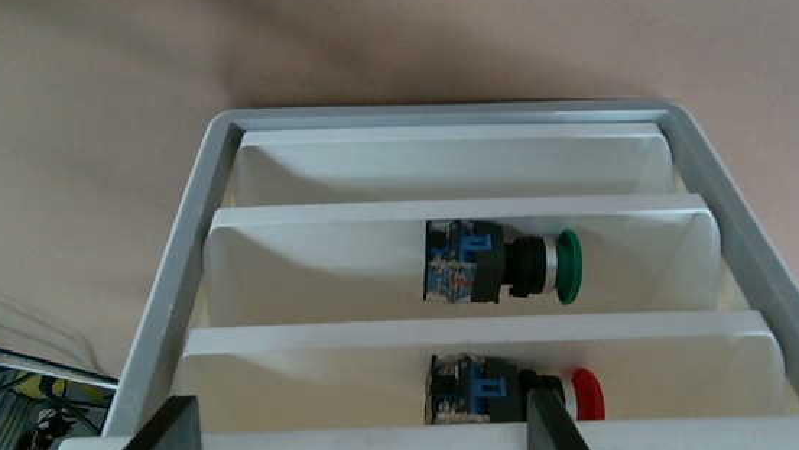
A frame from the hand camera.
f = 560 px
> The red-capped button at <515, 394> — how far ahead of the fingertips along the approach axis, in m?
0.078 metres
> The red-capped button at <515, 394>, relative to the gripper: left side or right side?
Right
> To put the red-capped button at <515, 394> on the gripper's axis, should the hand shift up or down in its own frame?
Down
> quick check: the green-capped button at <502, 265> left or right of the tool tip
Right
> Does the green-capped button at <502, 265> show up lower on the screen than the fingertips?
No
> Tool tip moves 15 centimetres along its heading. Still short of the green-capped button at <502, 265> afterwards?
No
